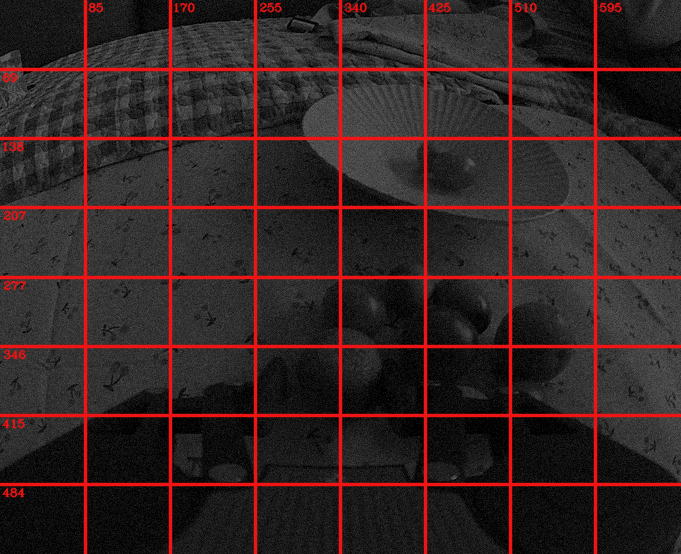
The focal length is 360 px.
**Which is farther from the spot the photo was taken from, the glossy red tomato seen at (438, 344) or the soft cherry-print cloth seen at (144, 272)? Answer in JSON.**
{"answer": "soft cherry-print cloth"}

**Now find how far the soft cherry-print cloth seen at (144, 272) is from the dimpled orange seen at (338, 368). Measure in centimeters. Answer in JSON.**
{"answer_cm": 15}

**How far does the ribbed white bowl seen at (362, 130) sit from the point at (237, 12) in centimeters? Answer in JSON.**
{"answer_cm": 59}

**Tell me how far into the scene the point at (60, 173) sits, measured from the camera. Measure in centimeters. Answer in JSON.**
{"answer_cm": 26}

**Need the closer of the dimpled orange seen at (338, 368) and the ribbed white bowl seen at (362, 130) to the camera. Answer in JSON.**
{"answer": "dimpled orange"}

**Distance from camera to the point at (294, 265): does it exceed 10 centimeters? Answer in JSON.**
{"answer": true}

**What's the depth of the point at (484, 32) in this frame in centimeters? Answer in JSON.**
{"answer_cm": 47}

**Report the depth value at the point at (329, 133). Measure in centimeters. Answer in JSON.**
{"answer_cm": 26}

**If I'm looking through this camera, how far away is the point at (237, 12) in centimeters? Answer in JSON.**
{"answer_cm": 60}

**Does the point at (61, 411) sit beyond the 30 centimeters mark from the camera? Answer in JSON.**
{"answer": false}

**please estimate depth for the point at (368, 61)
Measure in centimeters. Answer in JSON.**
{"answer_cm": 36}

